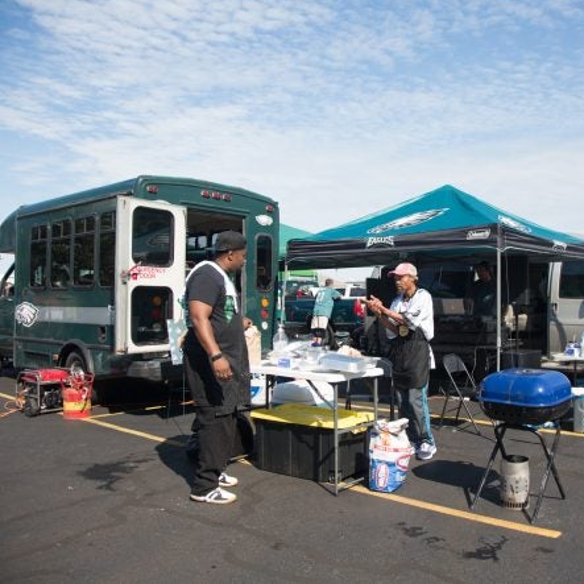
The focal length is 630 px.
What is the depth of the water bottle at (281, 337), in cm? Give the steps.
Edges: (279, 324), (279, 350)
Physical size ~ 37.7 cm
Size in the image = 350 - 324 = 26 px
Distance = focal length * physical size / size in the image = 630 * 37.7 / 26 = 913.5 cm
